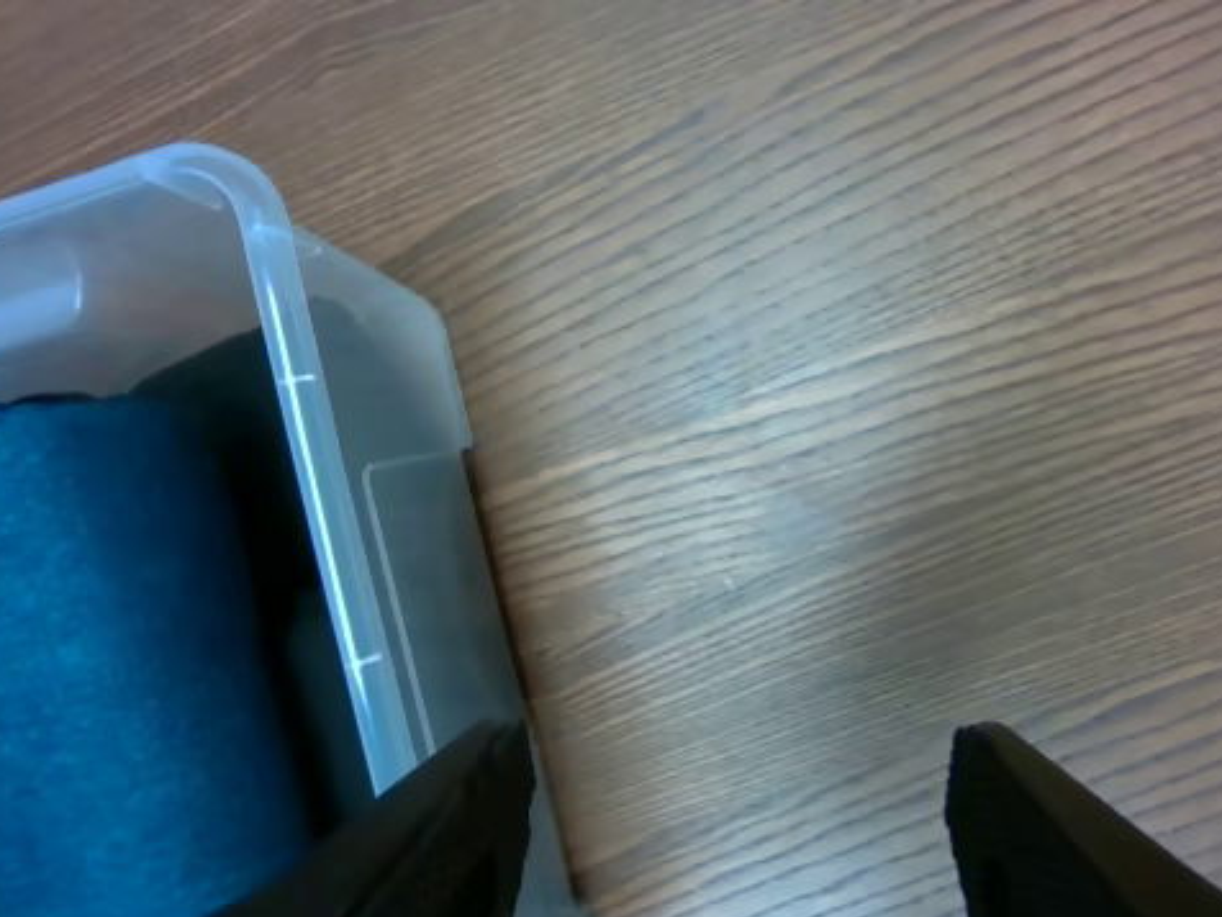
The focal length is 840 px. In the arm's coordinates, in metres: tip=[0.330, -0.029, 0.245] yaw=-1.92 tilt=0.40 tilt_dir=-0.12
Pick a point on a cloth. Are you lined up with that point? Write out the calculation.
Cloth: at (52, 646)
Spot straight below the gripper: (798, 521)
Gap right in the image ≈ -0.205 m
Gap up in the image ≈ -0.024 m
Image right, in the arm's axes = (cos(yaw), sin(yaw)) = (cos(-1.92), sin(-1.92)) = (-0.342, -0.940)
Image up, in the arm's axes = (-sin(yaw), cos(yaw)) = (0.940, -0.342)
Move = gap right * image right + gap up * image up = -0.205 * (-0.342, -0.940) + (-0.024) * (0.940, -0.342) = (0.048, 0.201) m
New position = tip + move = (0.330, -0.029) + (0.048, 0.201) = (0.378, 0.172) m
Length of the move = sqrt(0.048^2 + 0.201^2) = 0.207 m
Lined up (within 0.02 m)? 0.207 >= 0.02, so no
